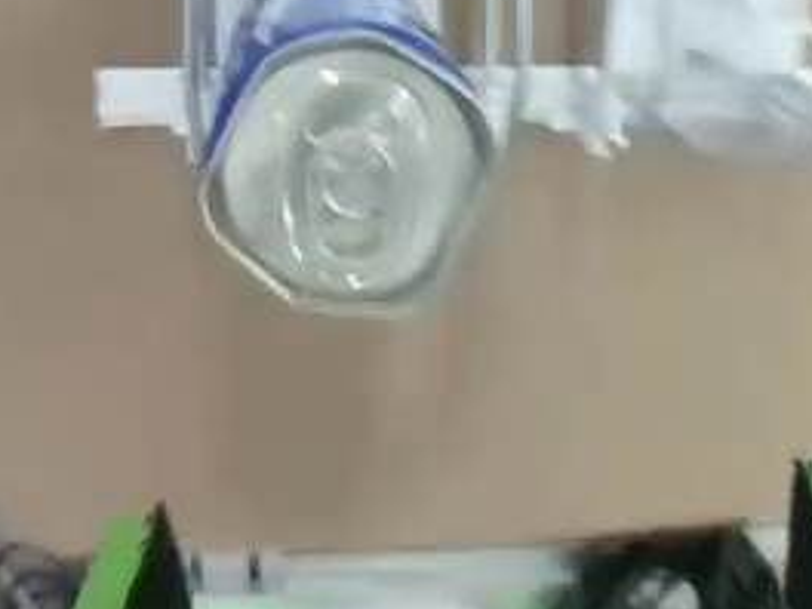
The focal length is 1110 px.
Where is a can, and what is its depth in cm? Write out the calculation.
Position in the image: (352, 146)
Opposite edges: (216, 108), (486, 179)
Apparent span = √((486 - 216)² + (179 - 108)²) = 279 px
Real span ≈ 5.0 cm
Depth = focal length × real span / apparent span = 1110 × 5.0 / 279 = 19.9 cm
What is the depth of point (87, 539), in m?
0.37
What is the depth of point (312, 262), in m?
0.20
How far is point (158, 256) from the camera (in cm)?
34.0
